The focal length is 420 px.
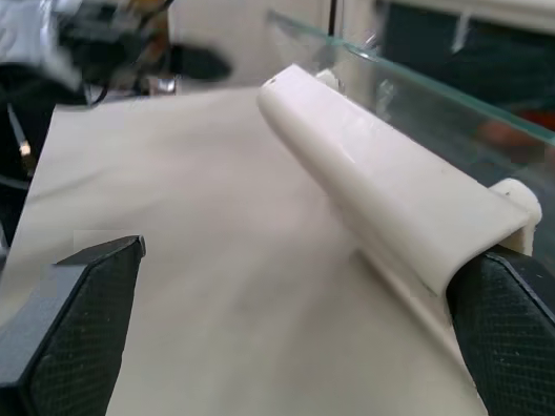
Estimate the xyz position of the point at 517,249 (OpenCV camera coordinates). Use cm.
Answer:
(5.3, 0.9, 9.1)

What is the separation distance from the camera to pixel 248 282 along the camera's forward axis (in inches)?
11.93

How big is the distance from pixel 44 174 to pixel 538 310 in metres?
0.47

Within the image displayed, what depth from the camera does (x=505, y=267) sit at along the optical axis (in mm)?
76

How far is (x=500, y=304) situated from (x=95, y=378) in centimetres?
7.4

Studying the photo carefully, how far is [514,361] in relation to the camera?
0.231 ft

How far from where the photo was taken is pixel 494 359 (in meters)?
0.08

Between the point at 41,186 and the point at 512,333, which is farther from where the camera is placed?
the point at 41,186

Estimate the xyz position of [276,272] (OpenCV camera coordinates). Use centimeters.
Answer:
(0.0, 4.9, 31.1)

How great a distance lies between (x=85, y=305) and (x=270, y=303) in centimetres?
22.5

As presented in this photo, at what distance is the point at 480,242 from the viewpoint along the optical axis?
0.09 metres

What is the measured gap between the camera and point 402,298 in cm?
29.2

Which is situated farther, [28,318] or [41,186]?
[41,186]

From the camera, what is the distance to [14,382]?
0.175 feet

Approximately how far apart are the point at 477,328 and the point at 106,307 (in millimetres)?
72

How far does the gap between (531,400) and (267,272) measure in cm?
25.0

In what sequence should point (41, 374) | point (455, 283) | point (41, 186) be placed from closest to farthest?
point (41, 374)
point (455, 283)
point (41, 186)

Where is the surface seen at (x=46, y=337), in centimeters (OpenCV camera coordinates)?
(-3.4, 1.9, 5.9)

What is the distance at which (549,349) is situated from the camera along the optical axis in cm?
6.4

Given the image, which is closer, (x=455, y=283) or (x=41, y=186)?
(x=455, y=283)

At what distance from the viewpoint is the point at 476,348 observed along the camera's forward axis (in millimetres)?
81

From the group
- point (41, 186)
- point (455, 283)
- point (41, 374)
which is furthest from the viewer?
point (41, 186)
